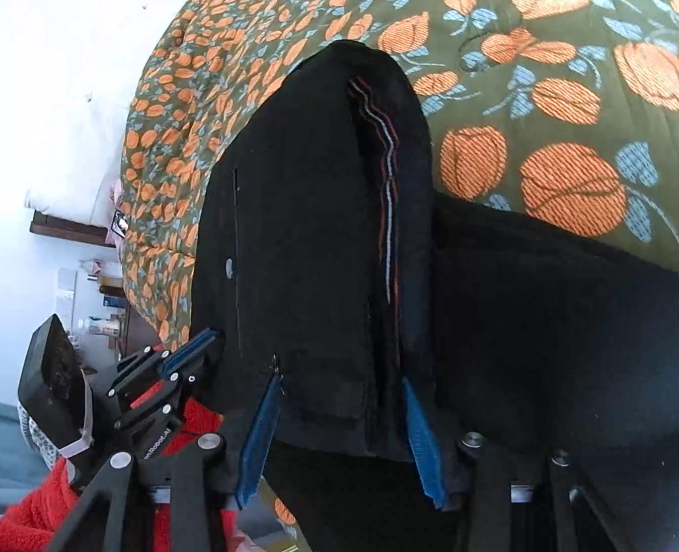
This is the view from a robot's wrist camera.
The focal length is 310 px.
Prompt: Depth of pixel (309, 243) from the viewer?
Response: about 13.6 centimetres

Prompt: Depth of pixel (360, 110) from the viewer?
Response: about 12.1 centimetres

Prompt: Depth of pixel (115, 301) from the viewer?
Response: about 103.4 centimetres

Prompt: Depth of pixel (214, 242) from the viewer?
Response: about 24.4 centimetres

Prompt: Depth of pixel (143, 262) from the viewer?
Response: about 58.2 centimetres

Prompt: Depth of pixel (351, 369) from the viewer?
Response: about 12.3 centimetres

